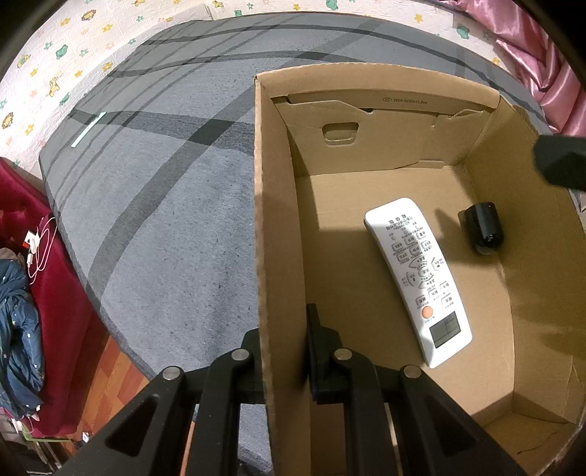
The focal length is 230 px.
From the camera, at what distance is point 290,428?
6.5 cm

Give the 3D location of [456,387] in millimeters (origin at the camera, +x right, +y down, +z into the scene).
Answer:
(143, 114, 126)

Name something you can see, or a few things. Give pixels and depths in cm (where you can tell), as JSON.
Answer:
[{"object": "red seat", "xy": [55, 293]}, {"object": "small black cup", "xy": [483, 227]}, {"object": "open cardboard box", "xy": [374, 79], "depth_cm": 11.1}, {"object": "blue garment", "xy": [18, 341]}, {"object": "white remote", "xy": [418, 278], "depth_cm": 14.5}, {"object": "white cable", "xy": [33, 240]}]

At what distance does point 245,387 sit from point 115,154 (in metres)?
0.463

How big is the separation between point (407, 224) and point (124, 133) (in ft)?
1.726

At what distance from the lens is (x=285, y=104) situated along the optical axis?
5.25 inches

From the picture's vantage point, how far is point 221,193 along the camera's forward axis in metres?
0.225

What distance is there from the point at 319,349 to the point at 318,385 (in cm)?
1.7

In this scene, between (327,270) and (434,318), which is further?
(327,270)

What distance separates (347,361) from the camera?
7.3cm

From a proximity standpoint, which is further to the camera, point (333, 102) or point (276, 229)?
point (333, 102)

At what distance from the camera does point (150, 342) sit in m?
0.178

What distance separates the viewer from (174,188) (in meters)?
0.239

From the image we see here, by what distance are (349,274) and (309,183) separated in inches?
3.73

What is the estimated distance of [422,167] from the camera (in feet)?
0.648

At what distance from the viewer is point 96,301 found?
0.208 meters

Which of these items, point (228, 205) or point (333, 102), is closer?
point (333, 102)

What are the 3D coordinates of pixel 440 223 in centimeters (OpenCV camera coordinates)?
(14.4, -2.9, 17.7)
